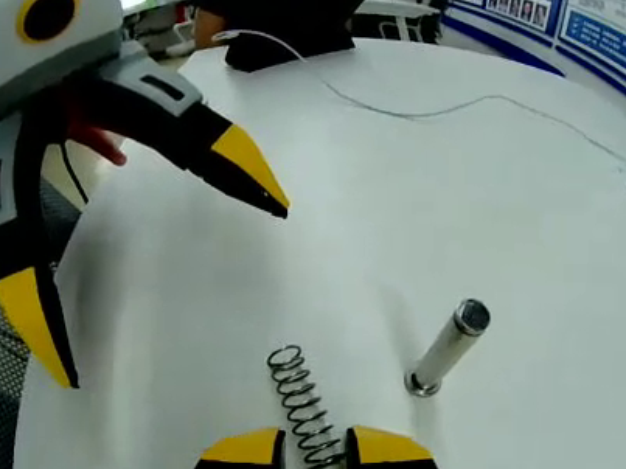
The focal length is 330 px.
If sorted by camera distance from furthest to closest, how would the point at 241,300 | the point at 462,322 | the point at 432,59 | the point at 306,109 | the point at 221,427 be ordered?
1. the point at 432,59
2. the point at 306,109
3. the point at 241,300
4. the point at 221,427
5. the point at 462,322

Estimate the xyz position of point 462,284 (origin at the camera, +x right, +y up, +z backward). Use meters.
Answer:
(0.081, -0.026, -0.164)

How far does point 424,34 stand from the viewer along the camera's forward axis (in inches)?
79.20

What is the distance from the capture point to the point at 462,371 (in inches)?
5.09

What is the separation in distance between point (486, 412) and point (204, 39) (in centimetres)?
97.4

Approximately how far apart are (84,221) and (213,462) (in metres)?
0.217

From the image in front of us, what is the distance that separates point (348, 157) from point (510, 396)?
0.652 feet

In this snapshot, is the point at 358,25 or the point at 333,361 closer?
the point at 333,361

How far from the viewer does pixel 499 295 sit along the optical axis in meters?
0.159

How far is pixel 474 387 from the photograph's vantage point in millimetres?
124

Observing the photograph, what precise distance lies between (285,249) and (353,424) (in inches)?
4.00

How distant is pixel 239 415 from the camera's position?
0.119 metres

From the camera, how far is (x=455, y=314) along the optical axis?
89mm

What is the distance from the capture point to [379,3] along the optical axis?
5.317 feet

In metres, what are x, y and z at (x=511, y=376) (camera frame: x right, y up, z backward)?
(0.096, -0.065, -0.125)

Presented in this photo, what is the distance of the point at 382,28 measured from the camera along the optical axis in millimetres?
1892

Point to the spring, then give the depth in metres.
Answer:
(302,406), 0.120 metres

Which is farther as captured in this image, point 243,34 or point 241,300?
point 243,34
